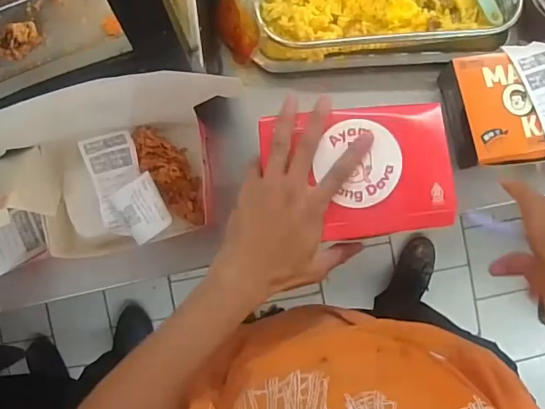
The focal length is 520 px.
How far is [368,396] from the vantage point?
1.161ft

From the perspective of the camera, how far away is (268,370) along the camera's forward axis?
443 millimetres

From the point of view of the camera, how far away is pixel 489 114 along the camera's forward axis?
474 mm

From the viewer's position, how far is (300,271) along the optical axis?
0.469 metres

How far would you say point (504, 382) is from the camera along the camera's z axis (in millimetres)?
424

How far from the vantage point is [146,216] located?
49.3 cm

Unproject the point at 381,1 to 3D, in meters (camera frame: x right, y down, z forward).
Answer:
(0.106, -0.216, 0.514)

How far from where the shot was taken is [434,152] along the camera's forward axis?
0.467 metres

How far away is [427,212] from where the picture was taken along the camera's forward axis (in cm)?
46.1

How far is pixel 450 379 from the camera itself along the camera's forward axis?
1.259 feet
